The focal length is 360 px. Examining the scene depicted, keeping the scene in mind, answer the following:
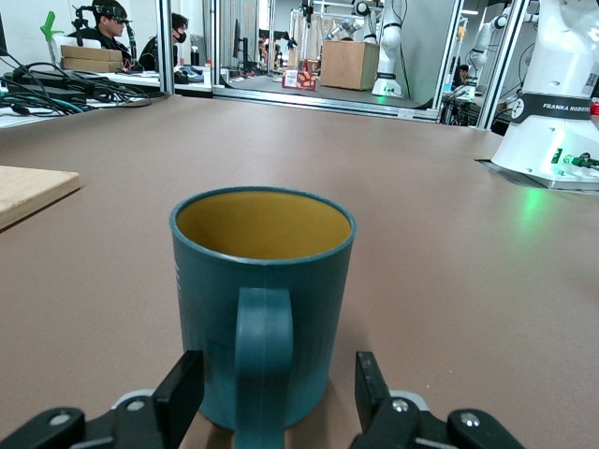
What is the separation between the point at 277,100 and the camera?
1.83 m

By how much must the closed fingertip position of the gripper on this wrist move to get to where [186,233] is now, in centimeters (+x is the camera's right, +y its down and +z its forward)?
(-4.2, -6.0, 0.1)

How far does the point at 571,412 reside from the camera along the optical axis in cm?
19.5

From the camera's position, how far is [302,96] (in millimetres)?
1860

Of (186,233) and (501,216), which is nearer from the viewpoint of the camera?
(186,233)

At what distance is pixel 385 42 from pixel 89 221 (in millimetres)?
2372

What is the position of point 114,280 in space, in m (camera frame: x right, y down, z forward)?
(-0.139, 0.038, 0.267)

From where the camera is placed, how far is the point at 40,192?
1.189ft

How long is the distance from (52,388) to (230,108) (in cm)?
108.4

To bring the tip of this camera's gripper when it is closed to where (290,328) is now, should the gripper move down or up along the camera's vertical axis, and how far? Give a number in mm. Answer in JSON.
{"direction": "up", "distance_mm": 28}

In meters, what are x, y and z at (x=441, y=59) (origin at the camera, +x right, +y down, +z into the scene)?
(0.742, -0.905, 1.926)

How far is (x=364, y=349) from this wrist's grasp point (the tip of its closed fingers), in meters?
0.08

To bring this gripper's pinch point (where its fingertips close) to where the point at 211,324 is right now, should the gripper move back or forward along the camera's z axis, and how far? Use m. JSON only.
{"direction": "back", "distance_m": 0.020}

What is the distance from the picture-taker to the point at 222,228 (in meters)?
0.19

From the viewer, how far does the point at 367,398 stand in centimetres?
12.4

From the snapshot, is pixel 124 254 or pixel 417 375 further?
pixel 124 254

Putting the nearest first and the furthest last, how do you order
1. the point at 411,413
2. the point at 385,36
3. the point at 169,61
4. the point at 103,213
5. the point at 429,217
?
the point at 411,413 < the point at 103,213 < the point at 429,217 < the point at 169,61 < the point at 385,36

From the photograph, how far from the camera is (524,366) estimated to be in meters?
0.22

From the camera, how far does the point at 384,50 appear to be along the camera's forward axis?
91.16 inches

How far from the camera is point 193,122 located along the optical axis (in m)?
0.89

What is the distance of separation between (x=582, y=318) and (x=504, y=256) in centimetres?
9.6

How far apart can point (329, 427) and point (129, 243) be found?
23.3cm

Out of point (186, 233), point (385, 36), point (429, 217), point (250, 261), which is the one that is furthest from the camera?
point (385, 36)

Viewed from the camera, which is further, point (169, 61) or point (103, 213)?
point (169, 61)

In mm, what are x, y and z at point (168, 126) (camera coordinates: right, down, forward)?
(-297, -225, 797)

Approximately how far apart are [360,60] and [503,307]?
263.8 centimetres

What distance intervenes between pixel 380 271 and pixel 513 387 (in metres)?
0.13
